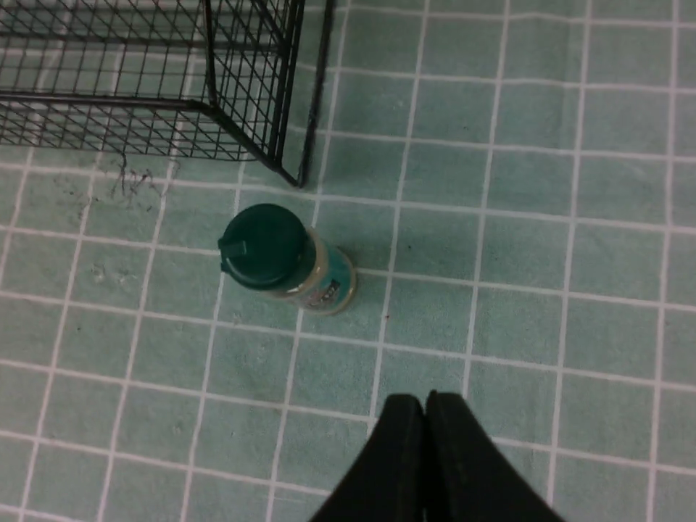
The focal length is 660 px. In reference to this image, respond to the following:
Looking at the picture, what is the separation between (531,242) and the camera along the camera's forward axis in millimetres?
352

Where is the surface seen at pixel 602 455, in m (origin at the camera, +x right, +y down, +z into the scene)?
(0.129, 0.099, 0.324)

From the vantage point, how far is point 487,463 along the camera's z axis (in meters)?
0.087

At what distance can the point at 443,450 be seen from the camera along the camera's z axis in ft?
0.301

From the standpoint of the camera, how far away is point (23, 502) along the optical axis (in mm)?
390

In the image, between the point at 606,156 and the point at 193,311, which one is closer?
the point at 606,156

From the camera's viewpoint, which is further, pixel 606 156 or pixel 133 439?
pixel 133 439

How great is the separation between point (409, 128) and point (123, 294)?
0.639 ft

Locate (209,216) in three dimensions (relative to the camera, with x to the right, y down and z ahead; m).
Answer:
(-0.081, -0.026, 0.397)

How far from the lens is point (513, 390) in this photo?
33.9 cm

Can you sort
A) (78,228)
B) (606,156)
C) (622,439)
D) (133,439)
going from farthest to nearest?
(78,228), (133,439), (606,156), (622,439)

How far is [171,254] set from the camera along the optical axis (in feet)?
1.307

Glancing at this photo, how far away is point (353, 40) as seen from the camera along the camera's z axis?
402 mm

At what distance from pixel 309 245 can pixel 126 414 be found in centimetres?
17.6

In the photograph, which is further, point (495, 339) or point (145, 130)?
point (145, 130)

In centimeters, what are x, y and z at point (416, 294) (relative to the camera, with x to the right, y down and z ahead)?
(3.8, 1.9, 36.1)

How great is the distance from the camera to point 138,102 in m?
0.288

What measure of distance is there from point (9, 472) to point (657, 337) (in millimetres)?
370

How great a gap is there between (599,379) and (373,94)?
20.6 cm

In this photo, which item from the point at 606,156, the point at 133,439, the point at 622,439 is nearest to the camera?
the point at 622,439

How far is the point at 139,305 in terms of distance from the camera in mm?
397

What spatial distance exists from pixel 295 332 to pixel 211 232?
0.079 m

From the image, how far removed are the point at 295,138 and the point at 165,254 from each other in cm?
10.3
